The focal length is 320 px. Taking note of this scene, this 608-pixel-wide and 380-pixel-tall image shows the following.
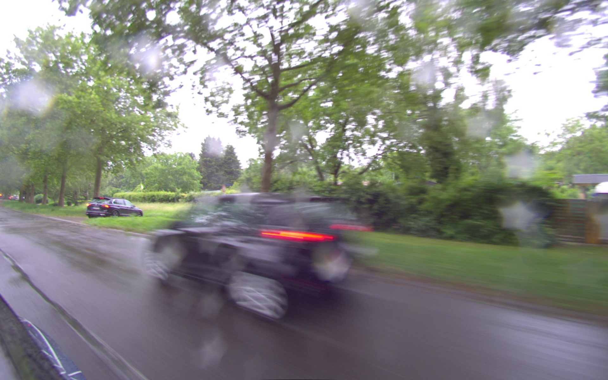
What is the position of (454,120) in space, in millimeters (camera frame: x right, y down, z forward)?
(8085, -3457, 16500)

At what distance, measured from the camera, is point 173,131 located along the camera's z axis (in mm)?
32751

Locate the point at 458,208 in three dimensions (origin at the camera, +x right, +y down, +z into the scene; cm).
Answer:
(838, 100, 1668)

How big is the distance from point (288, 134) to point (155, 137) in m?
16.6

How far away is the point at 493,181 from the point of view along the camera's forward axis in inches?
584

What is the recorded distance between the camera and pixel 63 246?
967cm

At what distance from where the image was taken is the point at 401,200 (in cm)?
1881

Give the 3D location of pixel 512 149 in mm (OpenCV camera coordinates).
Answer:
(16899, -3019, 25060)

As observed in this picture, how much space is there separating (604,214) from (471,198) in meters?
5.02

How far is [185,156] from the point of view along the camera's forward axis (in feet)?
202

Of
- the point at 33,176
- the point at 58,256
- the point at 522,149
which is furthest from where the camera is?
the point at 33,176

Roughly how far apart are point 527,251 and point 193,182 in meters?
58.5

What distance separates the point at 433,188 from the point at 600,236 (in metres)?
7.17

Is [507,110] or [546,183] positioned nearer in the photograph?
[546,183]

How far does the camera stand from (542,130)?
1753 inches

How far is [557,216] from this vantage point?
1458 centimetres

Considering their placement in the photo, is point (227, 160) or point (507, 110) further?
point (227, 160)

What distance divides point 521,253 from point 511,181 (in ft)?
34.6

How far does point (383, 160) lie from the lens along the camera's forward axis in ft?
94.5

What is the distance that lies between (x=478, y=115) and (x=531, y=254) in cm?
1448

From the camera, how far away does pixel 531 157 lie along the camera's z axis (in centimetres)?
2626

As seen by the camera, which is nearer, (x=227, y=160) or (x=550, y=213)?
(x=550, y=213)

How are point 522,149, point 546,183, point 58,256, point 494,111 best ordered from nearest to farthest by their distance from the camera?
point 58,256
point 546,183
point 494,111
point 522,149
